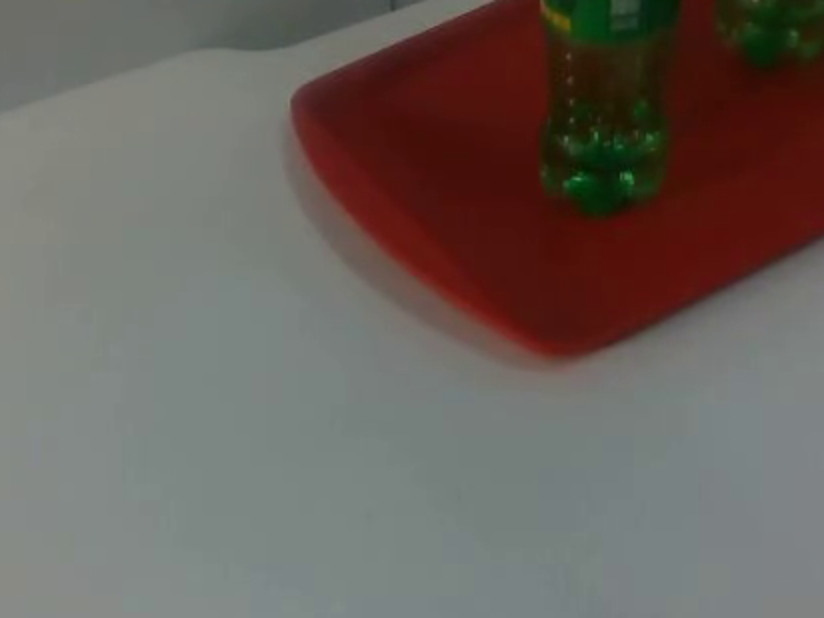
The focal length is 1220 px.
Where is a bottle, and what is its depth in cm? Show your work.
Location: (607, 139)
Opposite edges: (551, 101), (663, 101)
Span in the image = 663 - 551 = 112 px
True span ≈ 5.1 cm
Depth = focal length · true span / span in the image = 1220 · 5.1 / 112 = 55.6 cm
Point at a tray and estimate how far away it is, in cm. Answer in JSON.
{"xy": [419, 137], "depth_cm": 65.8}
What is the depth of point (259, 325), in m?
0.59
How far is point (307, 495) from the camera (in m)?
0.52
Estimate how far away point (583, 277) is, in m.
0.58
